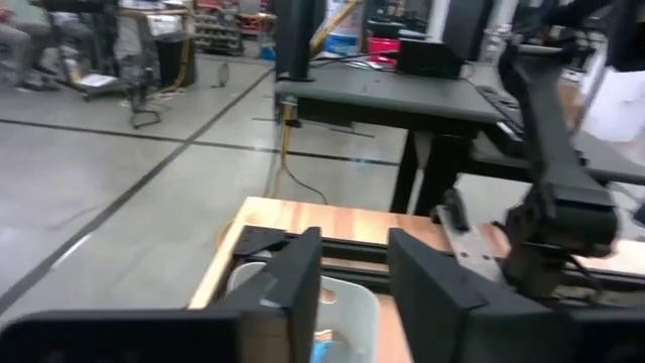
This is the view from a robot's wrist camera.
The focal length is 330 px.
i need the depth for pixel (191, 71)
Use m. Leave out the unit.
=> 3.90
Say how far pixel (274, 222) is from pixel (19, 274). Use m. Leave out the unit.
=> 1.59
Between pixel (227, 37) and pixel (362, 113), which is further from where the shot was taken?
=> pixel (227, 37)
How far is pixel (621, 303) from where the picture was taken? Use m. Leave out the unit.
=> 0.39
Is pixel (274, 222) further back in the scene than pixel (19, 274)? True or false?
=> false
